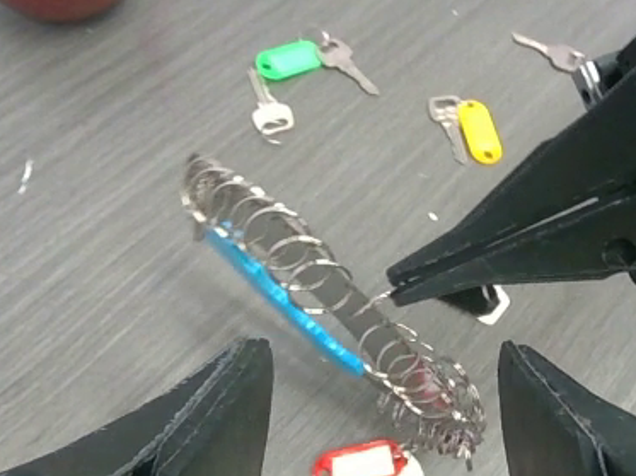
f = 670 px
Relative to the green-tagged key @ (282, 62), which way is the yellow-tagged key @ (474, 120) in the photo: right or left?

right

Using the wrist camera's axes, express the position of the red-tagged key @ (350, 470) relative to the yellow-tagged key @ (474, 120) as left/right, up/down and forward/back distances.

left: 75 millimeters, down: 202 millimeters, back: 99 millimeters

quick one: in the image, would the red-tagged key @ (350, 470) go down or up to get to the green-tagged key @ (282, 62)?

up

